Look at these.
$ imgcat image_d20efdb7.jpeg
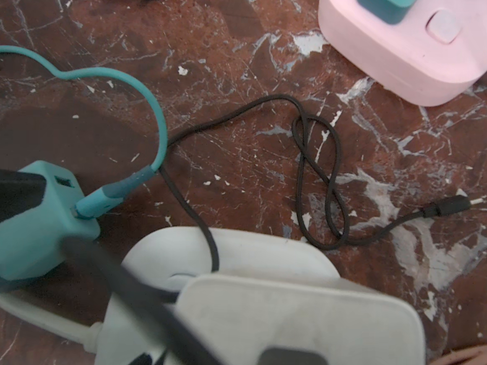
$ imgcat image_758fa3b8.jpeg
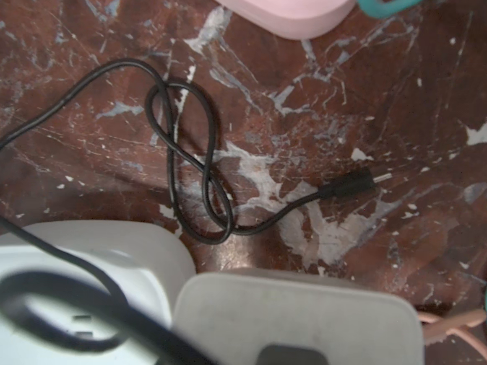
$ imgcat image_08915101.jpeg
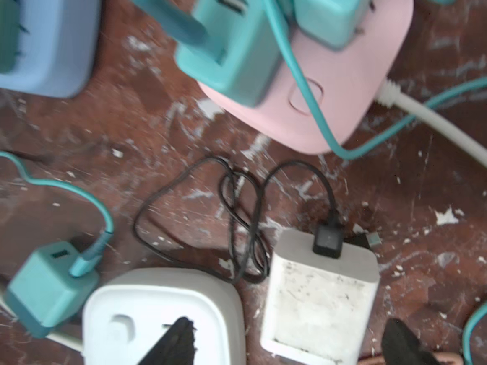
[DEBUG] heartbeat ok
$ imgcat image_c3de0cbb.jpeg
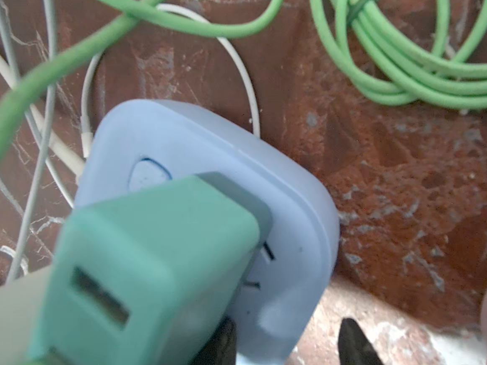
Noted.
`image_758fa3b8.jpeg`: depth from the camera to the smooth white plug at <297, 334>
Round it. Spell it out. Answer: six centimetres
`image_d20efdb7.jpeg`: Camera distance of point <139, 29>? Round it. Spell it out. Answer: eighteen centimetres
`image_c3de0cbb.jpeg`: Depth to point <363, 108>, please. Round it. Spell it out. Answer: ten centimetres
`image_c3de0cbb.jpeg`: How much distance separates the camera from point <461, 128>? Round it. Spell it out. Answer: eight centimetres
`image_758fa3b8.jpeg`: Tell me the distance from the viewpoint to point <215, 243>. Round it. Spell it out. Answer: fourteen centimetres
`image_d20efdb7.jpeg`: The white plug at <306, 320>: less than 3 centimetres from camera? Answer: no
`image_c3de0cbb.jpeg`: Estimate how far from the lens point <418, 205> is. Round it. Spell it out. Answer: nine centimetres
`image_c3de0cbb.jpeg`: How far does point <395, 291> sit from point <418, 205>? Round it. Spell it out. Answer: three centimetres
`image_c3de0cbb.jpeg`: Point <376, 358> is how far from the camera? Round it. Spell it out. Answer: seven centimetres
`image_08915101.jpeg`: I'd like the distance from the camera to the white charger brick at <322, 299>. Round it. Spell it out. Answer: fourteen centimetres
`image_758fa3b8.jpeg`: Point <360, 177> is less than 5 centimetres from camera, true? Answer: no
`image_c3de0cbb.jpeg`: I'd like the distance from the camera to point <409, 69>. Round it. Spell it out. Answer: eight centimetres
